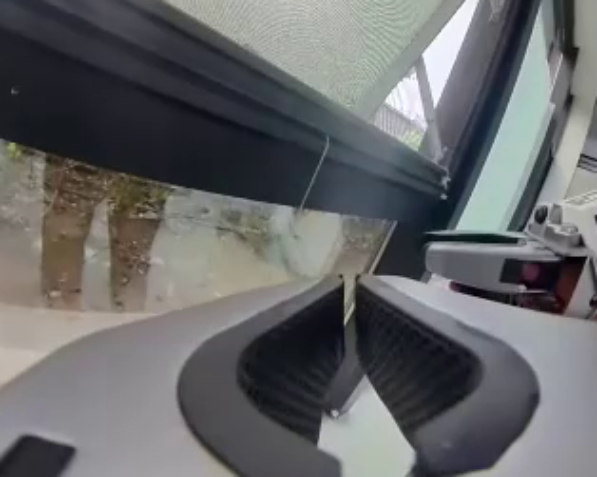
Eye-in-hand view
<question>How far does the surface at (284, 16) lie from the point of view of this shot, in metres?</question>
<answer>It's about 0.441 m away.</answer>
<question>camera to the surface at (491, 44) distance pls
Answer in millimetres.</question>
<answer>It's 463 mm away.</answer>
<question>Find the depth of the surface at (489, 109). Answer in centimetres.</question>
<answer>Estimated at 50.3 cm.</answer>
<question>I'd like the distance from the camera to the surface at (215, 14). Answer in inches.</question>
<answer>Roughly 15.6 in.</answer>
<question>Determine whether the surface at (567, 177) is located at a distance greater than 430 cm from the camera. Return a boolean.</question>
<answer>False</answer>
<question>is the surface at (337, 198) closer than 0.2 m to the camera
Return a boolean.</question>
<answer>False</answer>
